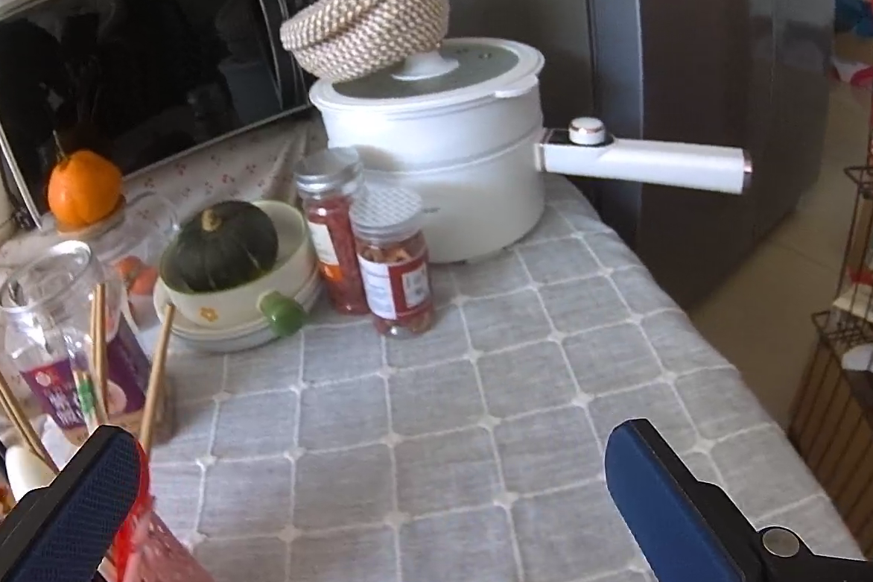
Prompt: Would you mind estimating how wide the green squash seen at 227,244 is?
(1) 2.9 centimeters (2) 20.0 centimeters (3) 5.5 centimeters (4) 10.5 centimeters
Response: (4)

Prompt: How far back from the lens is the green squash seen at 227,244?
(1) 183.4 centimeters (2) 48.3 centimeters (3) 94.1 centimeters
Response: (2)

